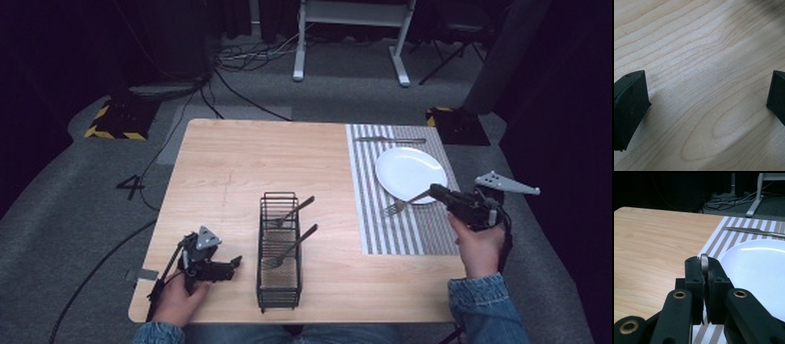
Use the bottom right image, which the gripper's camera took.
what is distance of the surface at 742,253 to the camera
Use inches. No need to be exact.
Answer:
~14 in.
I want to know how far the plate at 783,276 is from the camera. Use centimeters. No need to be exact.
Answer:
~31 cm.
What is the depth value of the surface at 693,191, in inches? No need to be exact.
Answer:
~64 in.
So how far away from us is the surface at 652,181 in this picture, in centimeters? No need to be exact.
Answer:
~154 cm.
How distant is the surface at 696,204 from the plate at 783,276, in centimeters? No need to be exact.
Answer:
~161 cm.
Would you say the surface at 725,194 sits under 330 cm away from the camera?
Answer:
Yes.
